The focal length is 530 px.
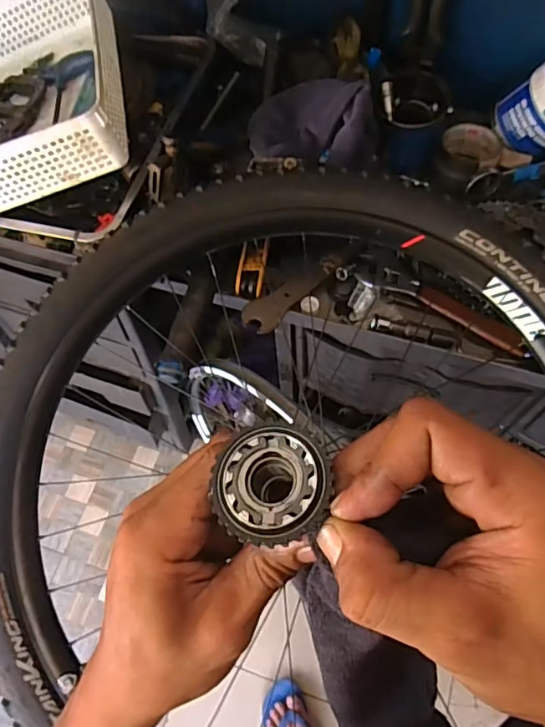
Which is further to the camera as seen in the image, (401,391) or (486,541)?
(401,391)

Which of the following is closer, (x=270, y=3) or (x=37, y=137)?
(x=37, y=137)

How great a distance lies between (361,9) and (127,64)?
12.88 inches

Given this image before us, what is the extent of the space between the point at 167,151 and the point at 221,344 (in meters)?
0.629

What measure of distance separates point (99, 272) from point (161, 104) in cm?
32.6

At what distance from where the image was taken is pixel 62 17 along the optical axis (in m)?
0.744

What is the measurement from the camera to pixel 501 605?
17.0cm

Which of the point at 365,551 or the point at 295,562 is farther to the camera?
the point at 295,562

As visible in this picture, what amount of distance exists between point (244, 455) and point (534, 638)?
11.6cm

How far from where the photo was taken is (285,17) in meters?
0.758

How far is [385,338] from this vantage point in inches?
25.96

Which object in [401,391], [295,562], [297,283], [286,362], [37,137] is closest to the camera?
[295,562]

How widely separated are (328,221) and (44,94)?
1.368 ft

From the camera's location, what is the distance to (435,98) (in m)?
0.713

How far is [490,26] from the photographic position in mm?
693

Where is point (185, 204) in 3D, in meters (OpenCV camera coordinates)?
(-0.099, -0.180, 0.605)

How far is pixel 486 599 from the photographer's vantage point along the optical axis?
0.562ft

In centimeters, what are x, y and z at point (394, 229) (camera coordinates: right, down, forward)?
(13.8, -15.1, 60.3)

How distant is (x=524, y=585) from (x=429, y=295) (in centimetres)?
53.9

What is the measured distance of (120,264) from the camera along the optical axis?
1.986 ft

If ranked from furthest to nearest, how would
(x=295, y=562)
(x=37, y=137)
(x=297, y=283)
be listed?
(x=297, y=283)
(x=37, y=137)
(x=295, y=562)

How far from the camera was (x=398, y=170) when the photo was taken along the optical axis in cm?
77.4

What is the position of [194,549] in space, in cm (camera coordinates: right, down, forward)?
(-3.3, 7.8, 22.5)
